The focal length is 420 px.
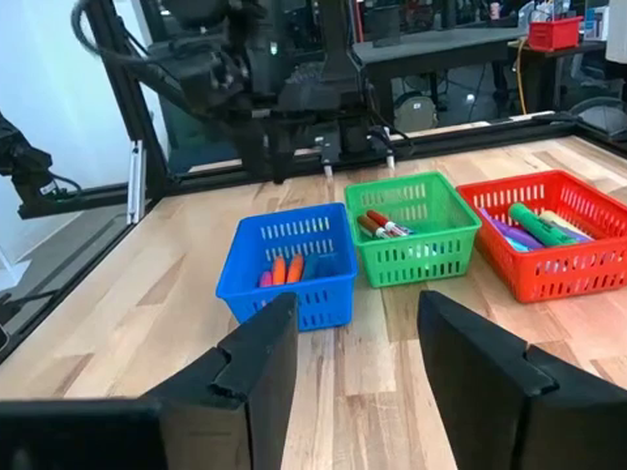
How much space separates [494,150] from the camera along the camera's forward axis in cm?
69.6

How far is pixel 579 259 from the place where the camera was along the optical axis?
31.3cm

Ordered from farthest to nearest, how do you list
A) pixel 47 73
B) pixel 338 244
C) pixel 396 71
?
pixel 47 73 → pixel 396 71 → pixel 338 244

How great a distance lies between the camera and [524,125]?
0.726 metres

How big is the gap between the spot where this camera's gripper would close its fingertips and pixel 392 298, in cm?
27.9

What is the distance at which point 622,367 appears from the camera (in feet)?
0.884

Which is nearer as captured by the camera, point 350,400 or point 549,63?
point 350,400

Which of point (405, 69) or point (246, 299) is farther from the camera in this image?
point (405, 69)

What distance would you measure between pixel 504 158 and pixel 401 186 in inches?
10.70

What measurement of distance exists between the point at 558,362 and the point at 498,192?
41.2 centimetres

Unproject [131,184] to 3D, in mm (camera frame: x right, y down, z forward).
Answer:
(-298, -82, 698)

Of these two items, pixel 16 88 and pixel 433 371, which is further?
pixel 16 88

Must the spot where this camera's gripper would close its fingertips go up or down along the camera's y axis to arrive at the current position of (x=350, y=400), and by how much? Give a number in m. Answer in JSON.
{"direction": "down", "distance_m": 0.093}

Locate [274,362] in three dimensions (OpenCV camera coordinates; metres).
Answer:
(-0.007, 0.023, 0.077)

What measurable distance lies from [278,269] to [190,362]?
0.125 m

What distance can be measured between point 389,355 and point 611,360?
0.145m

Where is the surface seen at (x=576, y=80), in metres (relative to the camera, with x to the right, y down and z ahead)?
(1.349, -0.794, 2.153)

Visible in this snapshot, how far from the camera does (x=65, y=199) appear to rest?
79.9cm

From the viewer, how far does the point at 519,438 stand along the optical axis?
0.061 m

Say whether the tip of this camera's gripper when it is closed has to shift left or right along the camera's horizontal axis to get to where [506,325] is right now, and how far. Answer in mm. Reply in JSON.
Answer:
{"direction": "right", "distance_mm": 135}

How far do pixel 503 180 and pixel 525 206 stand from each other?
0.040 m

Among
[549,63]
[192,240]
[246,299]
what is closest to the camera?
[246,299]

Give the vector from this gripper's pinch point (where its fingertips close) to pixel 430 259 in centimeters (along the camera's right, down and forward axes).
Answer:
(9.1, 0.3, 26.6)

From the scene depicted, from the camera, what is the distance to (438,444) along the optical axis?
24.5 centimetres

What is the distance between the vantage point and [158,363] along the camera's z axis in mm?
357

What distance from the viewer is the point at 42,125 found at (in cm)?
242.3

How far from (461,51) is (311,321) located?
1150 mm
